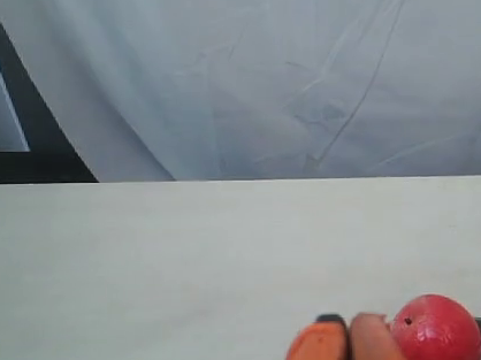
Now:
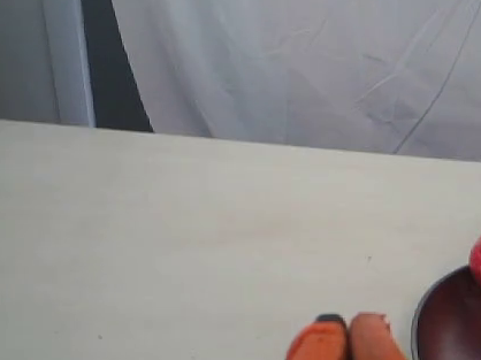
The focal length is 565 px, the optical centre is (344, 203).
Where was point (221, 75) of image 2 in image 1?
[140, 91]
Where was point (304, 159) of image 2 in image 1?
[234, 198]
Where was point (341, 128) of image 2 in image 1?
[271, 132]
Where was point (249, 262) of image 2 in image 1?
[186, 356]
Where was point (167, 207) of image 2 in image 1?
[102, 293]
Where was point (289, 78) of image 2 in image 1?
[212, 91]
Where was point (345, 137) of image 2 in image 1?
[277, 139]
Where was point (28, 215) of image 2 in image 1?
out of view
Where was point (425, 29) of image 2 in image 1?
[346, 35]
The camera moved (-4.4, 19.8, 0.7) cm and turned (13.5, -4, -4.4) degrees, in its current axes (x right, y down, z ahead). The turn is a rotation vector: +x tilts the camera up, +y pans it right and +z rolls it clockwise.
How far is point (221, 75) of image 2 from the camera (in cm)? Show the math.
Match in image 1: (140, 91)
Lens distortion: small
Corrected for the turn = (140, 91) rotated by (-13.5, 4, 4.4) degrees = (191, 213)
Disparity in y = 213 - 75 = 138 px
Pixels from centre = 213 - 203 = 10 px
Depth = (focal length × move down - pixels from centre × move ahead) / disparity = (565 × 19.8 - 10 × 0.7) / 138 = (11187 - 7) / 138 = 11180 / 138 = 81.0 cm
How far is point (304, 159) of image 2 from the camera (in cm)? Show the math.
Match in image 1: (234, 198)
Lens distortion: small
Corrected for the turn = (234, 198) rotated by (-13.5, 4, 4.4) degrees = (268, 325)
Disparity in y = 325 - 159 = 166 px
Pixels from centre = 325 - 203 = 122 px
Depth = (focal length × move down - pixels from centre × move ahead) / disparity = (565 × 19.8 - 122 × 0.7) / 166 = (11187 - 85.4) / 166 = 11101.6 / 166 = 66.9 cm
